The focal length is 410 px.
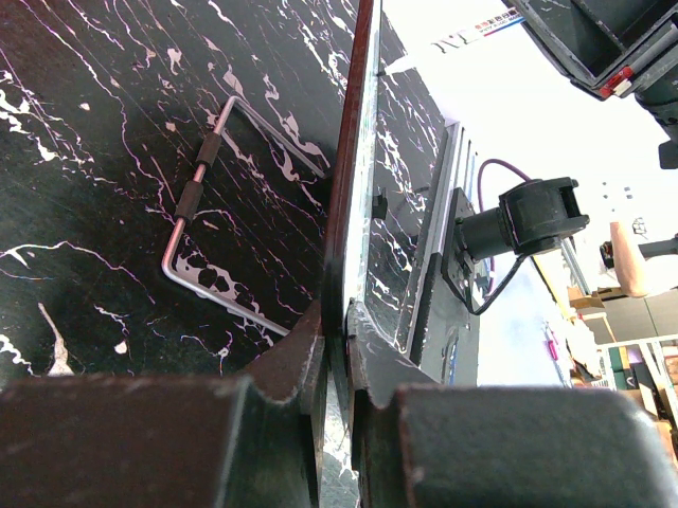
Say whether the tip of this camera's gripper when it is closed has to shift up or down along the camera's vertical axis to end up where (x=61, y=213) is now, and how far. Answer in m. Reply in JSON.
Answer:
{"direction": "up", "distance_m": 0.040}

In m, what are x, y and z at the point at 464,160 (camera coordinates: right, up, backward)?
(0.220, 0.173, -0.731)

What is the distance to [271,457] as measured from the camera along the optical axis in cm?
5.4

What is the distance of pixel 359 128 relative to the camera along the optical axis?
122 mm

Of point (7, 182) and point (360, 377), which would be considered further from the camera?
point (7, 182)

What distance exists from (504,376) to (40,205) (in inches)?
22.67

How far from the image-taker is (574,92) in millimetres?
707

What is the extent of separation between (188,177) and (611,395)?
0.25m

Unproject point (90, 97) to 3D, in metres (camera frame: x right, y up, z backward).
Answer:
(-0.131, 0.084, -0.214)

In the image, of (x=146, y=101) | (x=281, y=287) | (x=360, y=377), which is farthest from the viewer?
(x=281, y=287)

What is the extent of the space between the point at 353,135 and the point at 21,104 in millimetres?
169

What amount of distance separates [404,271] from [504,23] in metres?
0.24

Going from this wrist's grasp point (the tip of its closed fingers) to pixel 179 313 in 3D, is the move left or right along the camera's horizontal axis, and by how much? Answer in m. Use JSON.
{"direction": "left", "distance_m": 0.084}

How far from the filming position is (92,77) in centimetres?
21.8

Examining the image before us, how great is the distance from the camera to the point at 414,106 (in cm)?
61.0

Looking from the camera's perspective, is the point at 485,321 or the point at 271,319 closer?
the point at 271,319

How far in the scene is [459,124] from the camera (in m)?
0.78

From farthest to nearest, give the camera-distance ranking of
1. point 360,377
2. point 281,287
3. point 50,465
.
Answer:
1. point 281,287
2. point 360,377
3. point 50,465

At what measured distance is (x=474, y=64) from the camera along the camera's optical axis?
0.69 m

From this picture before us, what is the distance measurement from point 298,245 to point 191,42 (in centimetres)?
16.0

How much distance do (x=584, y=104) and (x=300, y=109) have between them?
23.70 inches

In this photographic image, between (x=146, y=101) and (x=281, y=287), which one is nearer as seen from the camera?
(x=146, y=101)

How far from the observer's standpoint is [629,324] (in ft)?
11.66

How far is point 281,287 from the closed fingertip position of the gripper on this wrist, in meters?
0.14

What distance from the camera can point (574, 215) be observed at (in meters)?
0.48

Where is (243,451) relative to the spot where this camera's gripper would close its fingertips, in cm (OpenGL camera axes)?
(-0.8, 0.0, 10.9)

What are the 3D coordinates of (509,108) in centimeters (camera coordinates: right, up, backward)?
(30.8, 27.3, -75.0)
